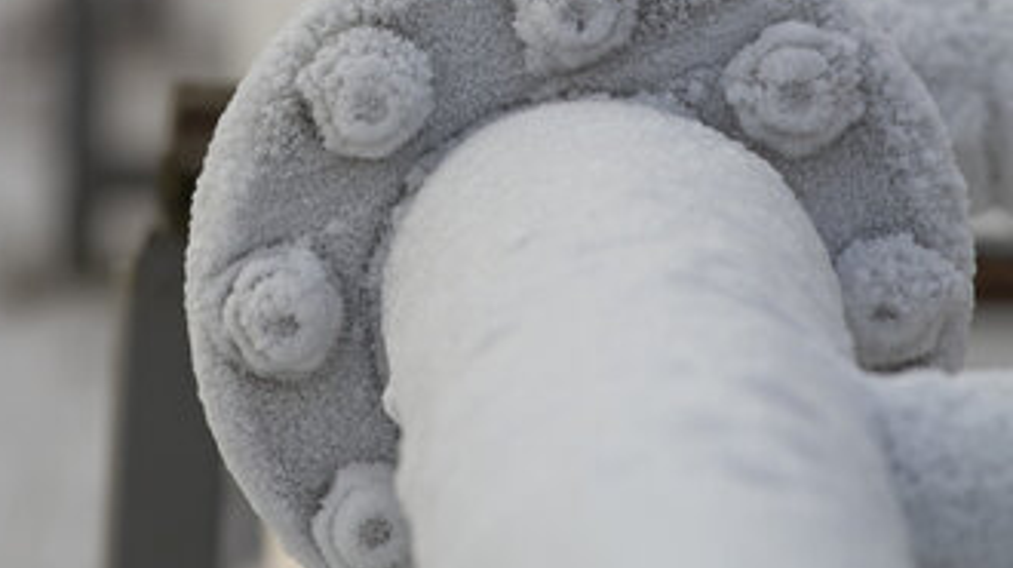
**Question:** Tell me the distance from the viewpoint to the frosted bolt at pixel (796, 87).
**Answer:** 147.8 centimetres

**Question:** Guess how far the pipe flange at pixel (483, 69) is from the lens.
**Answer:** 148.3 centimetres

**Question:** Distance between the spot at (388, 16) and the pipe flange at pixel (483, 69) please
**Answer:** 3.4 centimetres

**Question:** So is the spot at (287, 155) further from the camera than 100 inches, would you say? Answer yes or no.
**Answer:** no

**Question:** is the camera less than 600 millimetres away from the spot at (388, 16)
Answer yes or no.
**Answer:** no

